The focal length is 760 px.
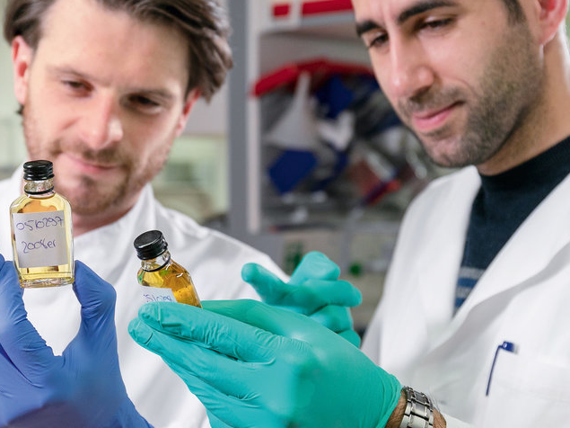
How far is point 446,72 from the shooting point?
4.00 feet

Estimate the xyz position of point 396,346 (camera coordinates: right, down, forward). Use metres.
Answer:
(0.20, 0.24, 1.38)

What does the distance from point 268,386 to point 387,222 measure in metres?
1.87

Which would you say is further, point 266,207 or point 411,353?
point 266,207

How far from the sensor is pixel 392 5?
1210mm

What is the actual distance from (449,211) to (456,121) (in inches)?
11.7

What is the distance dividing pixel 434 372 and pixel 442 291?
15 centimetres

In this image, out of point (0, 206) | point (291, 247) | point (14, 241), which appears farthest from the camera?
point (291, 247)

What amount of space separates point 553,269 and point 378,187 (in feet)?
4.41

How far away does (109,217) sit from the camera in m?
1.32

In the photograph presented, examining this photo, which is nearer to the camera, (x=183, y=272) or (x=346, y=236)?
(x=183, y=272)

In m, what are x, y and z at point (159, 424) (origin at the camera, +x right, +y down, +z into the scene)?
(-0.19, 0.32, 1.16)

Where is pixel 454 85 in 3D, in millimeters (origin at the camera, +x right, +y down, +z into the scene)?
(269, -204, 1219)

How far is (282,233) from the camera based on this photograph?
2.38 m

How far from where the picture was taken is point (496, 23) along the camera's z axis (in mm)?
1206

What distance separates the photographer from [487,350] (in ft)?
3.96

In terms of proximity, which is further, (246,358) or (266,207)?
(266,207)

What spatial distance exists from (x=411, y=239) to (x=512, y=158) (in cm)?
34

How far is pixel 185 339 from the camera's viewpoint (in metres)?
0.83

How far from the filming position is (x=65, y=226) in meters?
0.79

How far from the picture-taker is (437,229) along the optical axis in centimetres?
149

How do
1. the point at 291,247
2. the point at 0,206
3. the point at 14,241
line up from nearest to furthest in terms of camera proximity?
the point at 14,241, the point at 0,206, the point at 291,247

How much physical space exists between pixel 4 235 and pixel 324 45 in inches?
62.9
